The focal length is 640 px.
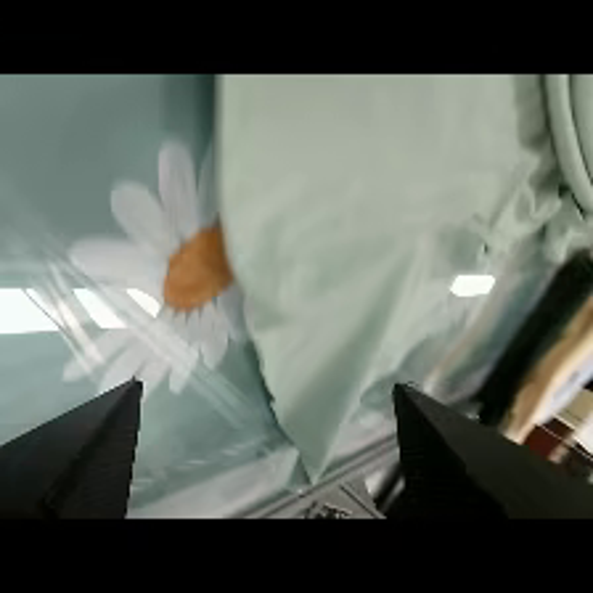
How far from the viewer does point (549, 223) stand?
1.903 feet

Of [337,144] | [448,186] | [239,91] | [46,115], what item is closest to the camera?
[46,115]

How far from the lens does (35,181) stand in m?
0.17

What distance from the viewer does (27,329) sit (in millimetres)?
191

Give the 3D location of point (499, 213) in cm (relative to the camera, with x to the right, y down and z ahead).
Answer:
(15.9, -6.7, 45.2)

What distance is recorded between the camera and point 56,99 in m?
0.16

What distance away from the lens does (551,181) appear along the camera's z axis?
19.37 inches

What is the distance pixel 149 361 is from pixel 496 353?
603 millimetres

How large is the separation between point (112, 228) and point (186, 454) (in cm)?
15.1

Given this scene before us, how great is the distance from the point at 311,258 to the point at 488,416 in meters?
0.63

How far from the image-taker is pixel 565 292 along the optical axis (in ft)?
2.48

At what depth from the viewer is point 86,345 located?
0.21 metres

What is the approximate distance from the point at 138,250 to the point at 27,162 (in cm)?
5.3

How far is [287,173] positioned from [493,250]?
0.952 feet

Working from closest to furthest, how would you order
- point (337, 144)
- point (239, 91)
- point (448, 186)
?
1. point (239, 91)
2. point (337, 144)
3. point (448, 186)

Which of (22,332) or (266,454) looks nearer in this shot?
(22,332)

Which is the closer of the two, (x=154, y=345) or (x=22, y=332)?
(x=22, y=332)

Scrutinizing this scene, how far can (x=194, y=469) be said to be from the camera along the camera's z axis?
0.33 metres

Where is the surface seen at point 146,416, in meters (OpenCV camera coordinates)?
(-0.054, 0.046, 0.266)

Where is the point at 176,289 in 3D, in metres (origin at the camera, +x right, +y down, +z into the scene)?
(-0.037, -0.006, 0.234)

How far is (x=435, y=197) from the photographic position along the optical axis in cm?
35.2

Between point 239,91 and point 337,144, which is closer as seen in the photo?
point 239,91

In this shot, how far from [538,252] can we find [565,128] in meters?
0.22
